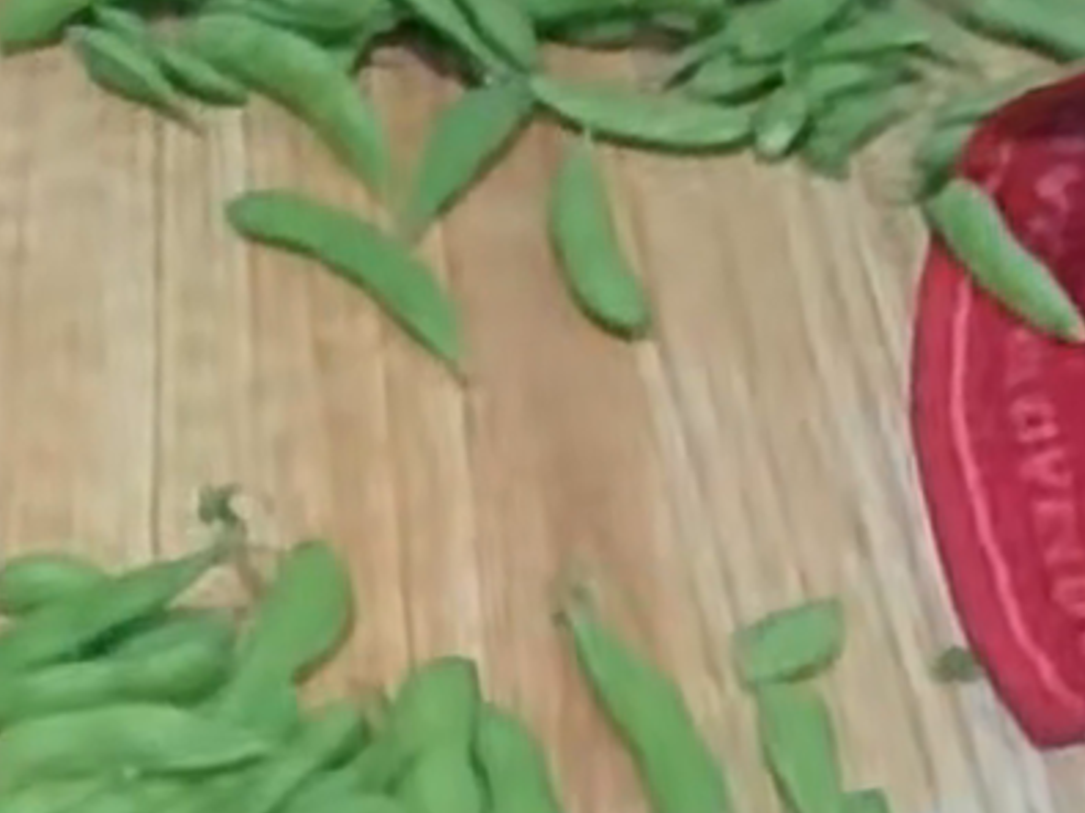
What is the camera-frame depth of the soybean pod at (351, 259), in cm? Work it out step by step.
Opposite edges: (232, 198), (462, 345)
Actual span across the view ≈ 5.5 cm
Span in pixels = √((462 - 232)² + (345 - 198)²) = 273 px
Focal length ≈ 2190 px
Distance = focal length · actual span / span in pixels = 2190 · 5.5 / 273 = 44.1 cm
